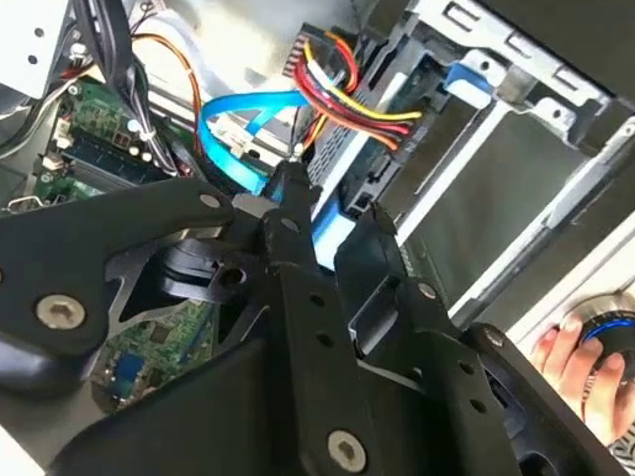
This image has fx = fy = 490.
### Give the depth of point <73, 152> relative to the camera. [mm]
Measured from the camera, point <73, 152> is 308mm away.

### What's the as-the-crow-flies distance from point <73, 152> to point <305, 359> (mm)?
From point <73, 152> to point <305, 359> it is 290mm.

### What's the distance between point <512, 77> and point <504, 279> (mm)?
Going straight from point <512, 77> to point <504, 279> covers 84mm.

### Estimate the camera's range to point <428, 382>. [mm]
In camera coordinates, point <428, 382> has a depth of 91mm.

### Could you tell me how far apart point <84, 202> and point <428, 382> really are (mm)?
The direct distance between point <84, 202> and point <428, 382> works out to 71mm.

